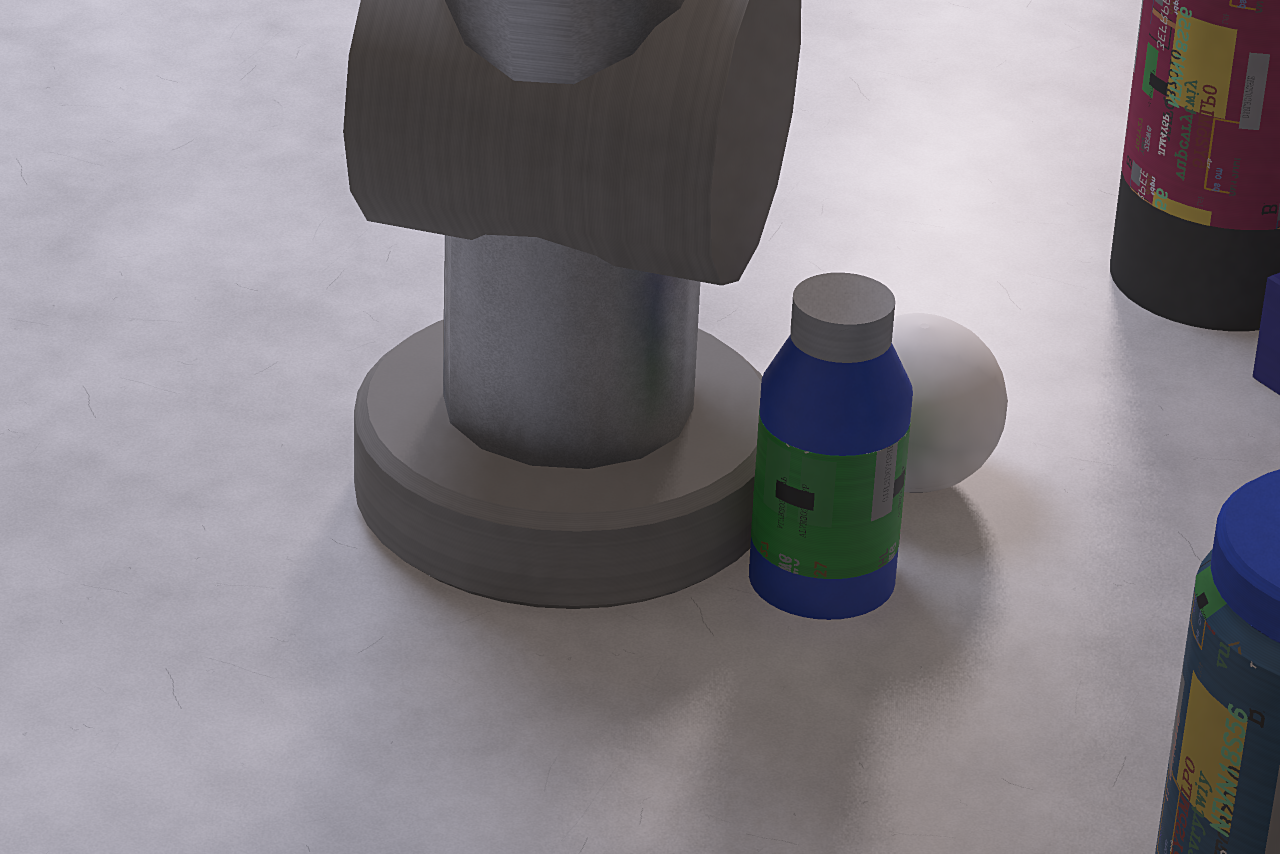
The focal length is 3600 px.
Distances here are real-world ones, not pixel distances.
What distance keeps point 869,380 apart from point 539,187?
0.113 metres

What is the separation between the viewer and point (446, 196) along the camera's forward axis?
1.037 meters

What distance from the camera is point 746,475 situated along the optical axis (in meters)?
1.092

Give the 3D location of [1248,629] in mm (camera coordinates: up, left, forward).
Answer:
(-49, -147, 871)

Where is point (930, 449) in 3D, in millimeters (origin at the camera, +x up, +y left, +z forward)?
(-7, -90, 1114)

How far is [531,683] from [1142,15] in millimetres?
336

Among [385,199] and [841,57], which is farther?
[841,57]

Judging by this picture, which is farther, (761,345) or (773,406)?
(761,345)

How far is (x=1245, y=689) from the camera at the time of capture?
34.32 inches

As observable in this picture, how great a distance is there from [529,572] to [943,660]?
0.126 meters

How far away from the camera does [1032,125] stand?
136.3 cm

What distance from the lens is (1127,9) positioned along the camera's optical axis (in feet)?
4.764

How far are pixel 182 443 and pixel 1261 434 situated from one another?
1.156 feet

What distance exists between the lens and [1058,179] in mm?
1328

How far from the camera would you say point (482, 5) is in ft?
3.282

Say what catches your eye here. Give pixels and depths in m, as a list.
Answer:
- bottle (831, 454): 1.054 m

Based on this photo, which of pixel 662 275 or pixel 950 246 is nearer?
pixel 662 275

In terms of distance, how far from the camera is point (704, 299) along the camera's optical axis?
1.244 metres
